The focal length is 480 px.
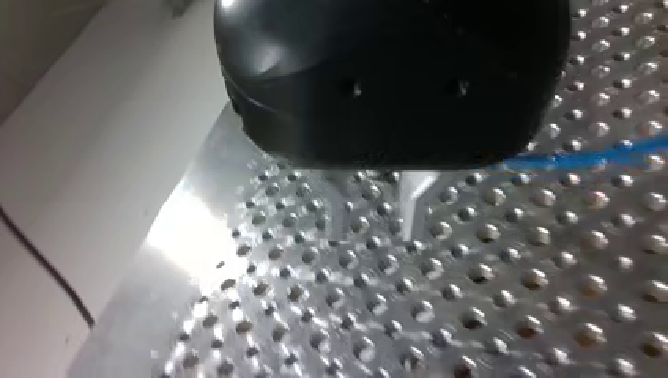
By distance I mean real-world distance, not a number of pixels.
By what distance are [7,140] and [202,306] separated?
224.5 centimetres

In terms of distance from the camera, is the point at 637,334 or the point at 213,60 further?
the point at 213,60

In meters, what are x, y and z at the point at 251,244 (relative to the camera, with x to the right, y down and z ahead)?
(-0.046, 0.024, 0.252)

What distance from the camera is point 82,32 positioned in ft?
8.160

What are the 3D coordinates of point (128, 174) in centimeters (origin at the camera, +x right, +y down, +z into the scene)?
(-68.5, -8.3, 157.0)

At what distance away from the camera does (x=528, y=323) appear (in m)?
0.180

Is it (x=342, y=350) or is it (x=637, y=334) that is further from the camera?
(x=342, y=350)

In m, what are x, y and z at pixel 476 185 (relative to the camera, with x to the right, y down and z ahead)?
(0.065, -0.007, 0.225)

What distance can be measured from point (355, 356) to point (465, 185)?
95 mm

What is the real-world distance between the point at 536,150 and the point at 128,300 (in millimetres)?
221

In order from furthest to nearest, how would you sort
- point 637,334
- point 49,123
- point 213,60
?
1. point 49,123
2. point 213,60
3. point 637,334

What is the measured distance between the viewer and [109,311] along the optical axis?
0.258 meters

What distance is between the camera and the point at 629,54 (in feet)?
0.787

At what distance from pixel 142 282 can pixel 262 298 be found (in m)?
0.078

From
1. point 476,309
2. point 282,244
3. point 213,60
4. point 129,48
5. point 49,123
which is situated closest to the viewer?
point 476,309

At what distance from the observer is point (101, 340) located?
0.247 m

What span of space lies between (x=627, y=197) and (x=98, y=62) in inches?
94.92

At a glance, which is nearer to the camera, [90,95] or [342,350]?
[342,350]

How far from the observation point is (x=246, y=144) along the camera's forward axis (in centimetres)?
30.5

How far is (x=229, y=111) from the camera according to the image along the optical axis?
333 mm

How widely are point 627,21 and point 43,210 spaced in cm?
176.4

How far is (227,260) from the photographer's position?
0.251 meters

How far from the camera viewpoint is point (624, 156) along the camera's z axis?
20.7cm
